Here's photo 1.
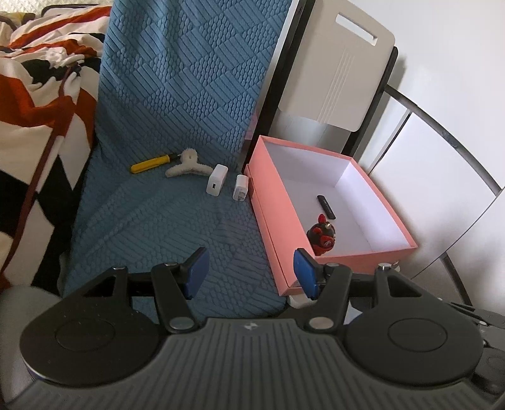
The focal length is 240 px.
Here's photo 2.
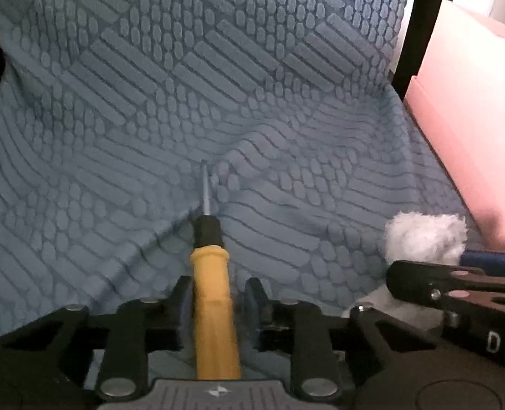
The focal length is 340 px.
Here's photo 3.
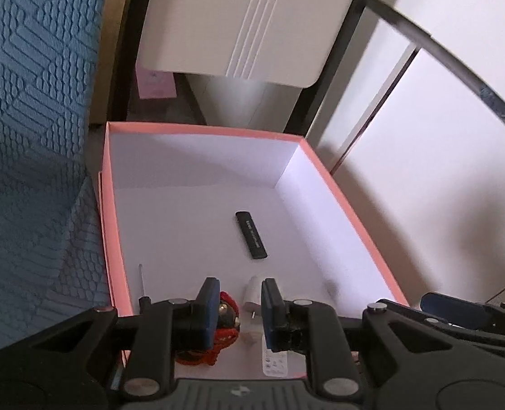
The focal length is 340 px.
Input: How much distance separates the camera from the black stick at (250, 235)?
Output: 51 centimetres
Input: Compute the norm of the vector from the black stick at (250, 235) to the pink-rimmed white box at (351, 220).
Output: 15 centimetres
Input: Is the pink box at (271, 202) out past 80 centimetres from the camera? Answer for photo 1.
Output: Nope
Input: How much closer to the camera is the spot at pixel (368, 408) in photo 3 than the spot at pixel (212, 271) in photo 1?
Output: 35 centimetres
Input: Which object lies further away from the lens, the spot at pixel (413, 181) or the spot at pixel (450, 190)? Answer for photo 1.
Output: The spot at pixel (413, 181)
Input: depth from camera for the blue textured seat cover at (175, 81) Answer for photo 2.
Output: 26 centimetres
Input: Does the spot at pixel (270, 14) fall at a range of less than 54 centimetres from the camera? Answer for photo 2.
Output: Yep
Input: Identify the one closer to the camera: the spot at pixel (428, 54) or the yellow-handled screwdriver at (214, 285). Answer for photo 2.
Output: The yellow-handled screwdriver at (214, 285)
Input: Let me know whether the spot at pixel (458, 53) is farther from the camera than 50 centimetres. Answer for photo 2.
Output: Nope
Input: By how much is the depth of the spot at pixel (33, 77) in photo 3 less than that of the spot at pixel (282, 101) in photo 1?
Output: 22 centimetres
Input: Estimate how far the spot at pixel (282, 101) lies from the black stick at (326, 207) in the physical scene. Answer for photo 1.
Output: 30 centimetres
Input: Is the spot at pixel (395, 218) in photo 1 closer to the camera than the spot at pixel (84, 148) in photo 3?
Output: Nope
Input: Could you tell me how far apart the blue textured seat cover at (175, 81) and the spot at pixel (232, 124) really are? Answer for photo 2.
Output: 6 centimetres
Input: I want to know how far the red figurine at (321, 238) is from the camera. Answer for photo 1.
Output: 43 centimetres
